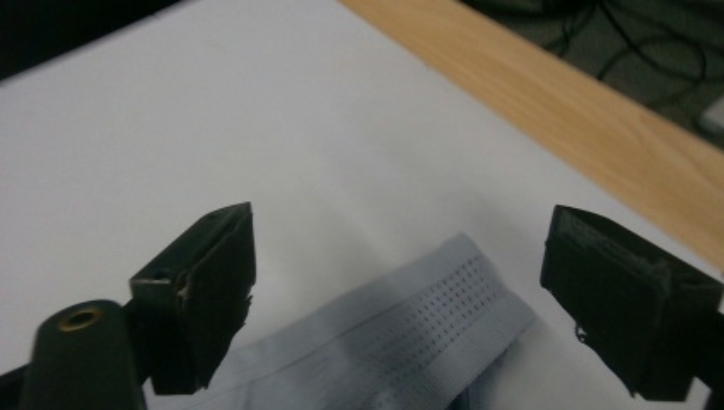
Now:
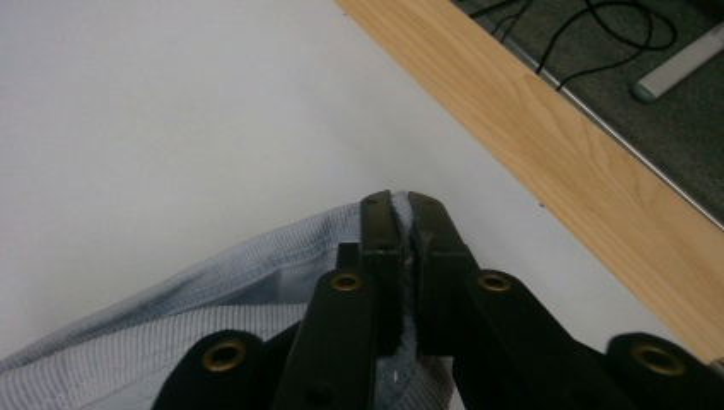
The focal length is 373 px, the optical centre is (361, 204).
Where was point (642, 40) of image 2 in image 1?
[697, 73]
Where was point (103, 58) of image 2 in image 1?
[180, 133]
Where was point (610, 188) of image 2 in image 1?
out of view
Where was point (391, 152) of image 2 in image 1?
[512, 217]
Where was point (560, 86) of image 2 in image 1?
hidden
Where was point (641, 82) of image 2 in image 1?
[708, 115]
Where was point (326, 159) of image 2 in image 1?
[436, 230]
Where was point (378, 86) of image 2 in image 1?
[480, 141]
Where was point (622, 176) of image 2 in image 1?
out of view
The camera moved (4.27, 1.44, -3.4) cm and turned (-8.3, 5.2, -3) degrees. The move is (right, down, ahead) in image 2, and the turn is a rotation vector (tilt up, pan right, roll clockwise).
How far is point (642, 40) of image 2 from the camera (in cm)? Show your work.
In image 1: (697, 73)
Lens distortion: small
With the camera's turn undone = (697, 73) rotated by (8.3, -5.2, 3) degrees = (664, 39)
Parallax in x = 664 - 642 = 22 px
Pixels from centre = 664 - 361 = 303 px
Depth = (focal length * move right - pixels from centre * move ahead) / parallax = (373 * 4.27 - 303 * (-3.4)) / 22 = (1592.71 - (-1030.2)) / 22 = 2622.91 / 22 = 119.2 cm
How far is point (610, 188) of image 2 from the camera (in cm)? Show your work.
In image 1: out of view, so can't triangulate
Estimated depth ~ 25.8 cm
